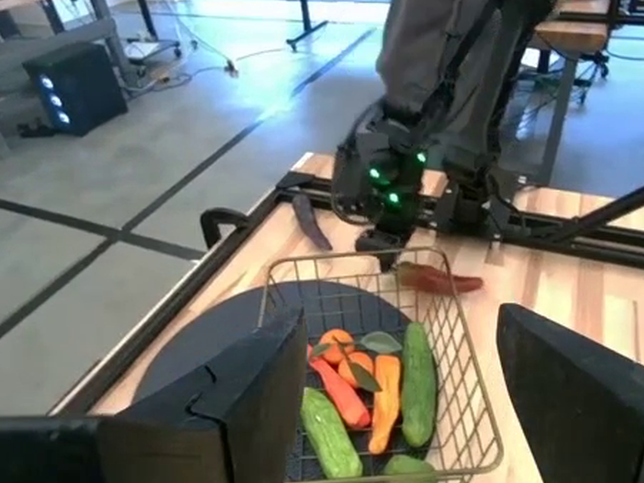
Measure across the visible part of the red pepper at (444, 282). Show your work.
True span ≈ 11.7 cm
Edges: (397, 271), (473, 289)
Span in pixels = √((473 − 397)² + (289 − 271)²) = 78 px
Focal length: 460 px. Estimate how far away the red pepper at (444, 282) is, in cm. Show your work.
Distance = focal length × true span ÷ span in pixels = 460 × 11.7 ÷ 78 = 69.0 cm
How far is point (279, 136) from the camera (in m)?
3.036
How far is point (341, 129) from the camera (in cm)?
304.6
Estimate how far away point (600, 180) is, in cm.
240.2
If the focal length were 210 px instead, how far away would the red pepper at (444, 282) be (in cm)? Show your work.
Distance = focal length × true span ÷ span in pixels = 210 × 11.7 ÷ 78 = 31.5 cm
